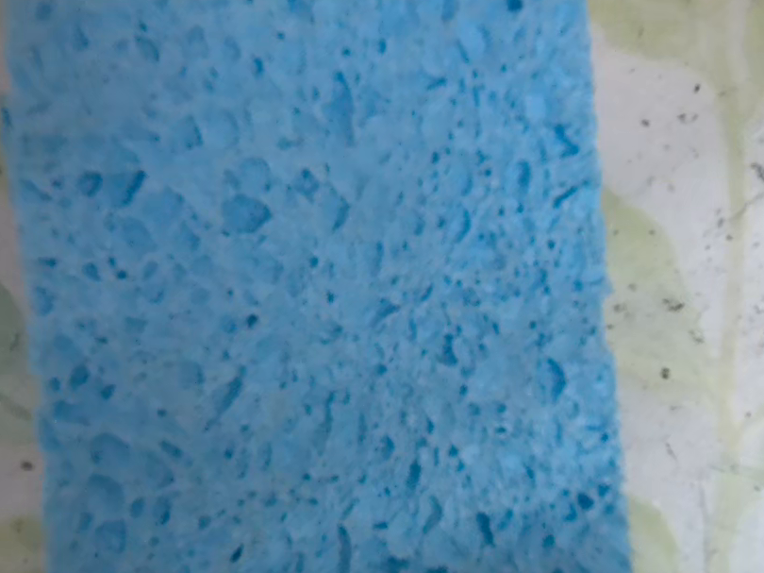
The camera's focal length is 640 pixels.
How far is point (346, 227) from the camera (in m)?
0.083
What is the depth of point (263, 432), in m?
0.081
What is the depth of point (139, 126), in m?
0.080
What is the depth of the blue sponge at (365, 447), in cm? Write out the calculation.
Physical size ≈ 7.3 cm
Edges: (48, 473), (617, 427)
Apparent size = √((617 − 48)² + (473 − 427)²) = 571 px
Depth = focal length × physical size / apparent size = 640 × 7.3 / 571 = 8.2 cm
